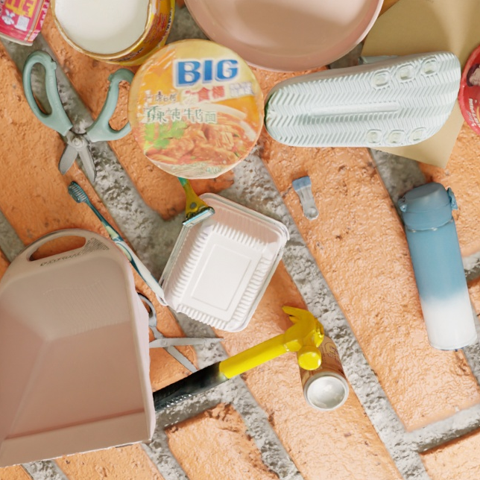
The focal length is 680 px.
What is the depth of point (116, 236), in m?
0.88
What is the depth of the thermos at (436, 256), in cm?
88.7
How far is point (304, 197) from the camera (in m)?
0.87
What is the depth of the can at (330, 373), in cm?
91.6
